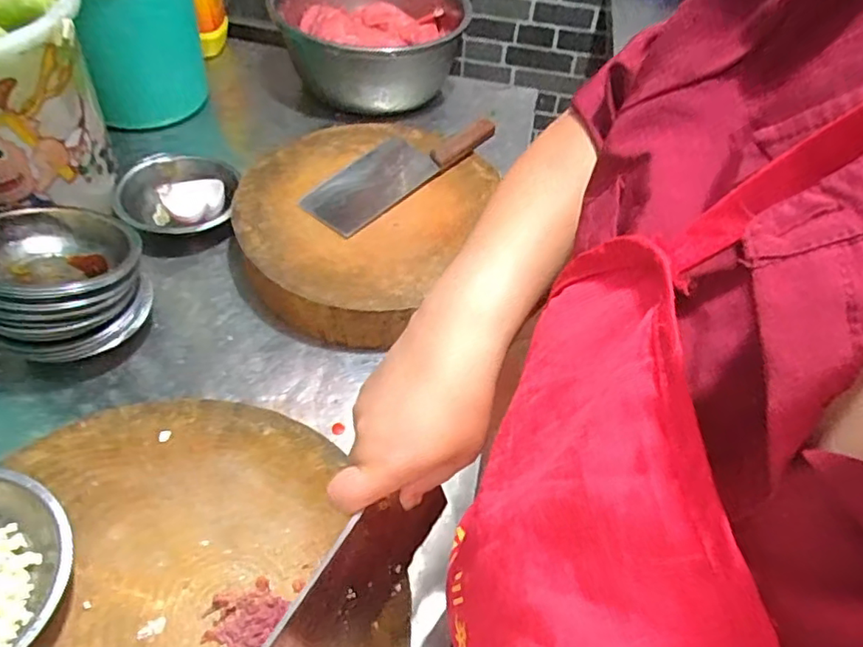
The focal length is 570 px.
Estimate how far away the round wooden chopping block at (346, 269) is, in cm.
77.4
